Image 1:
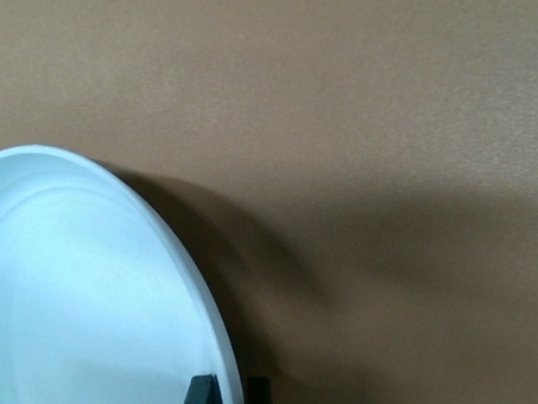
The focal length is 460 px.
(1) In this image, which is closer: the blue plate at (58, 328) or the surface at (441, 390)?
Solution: The surface at (441, 390).
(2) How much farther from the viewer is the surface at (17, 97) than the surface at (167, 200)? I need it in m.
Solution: 0.033 meters.
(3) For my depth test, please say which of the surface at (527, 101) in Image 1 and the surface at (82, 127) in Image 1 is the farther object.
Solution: The surface at (82, 127) in Image 1.
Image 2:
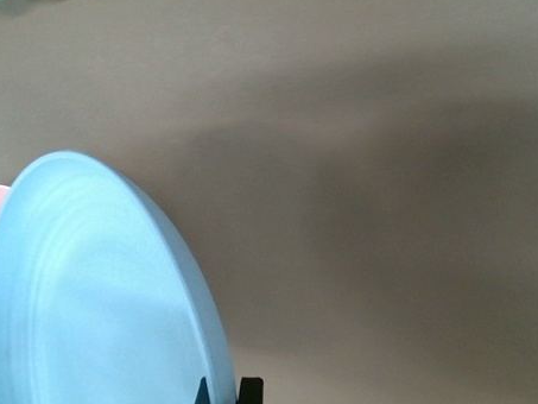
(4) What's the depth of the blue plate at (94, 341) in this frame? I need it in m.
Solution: 0.212 meters.
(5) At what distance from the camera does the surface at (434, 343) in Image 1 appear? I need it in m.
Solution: 0.140 meters.
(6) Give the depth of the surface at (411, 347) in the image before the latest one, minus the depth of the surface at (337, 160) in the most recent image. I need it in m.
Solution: -0.175 meters.
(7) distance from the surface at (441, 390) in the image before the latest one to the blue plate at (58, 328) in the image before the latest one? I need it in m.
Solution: 0.154 meters.
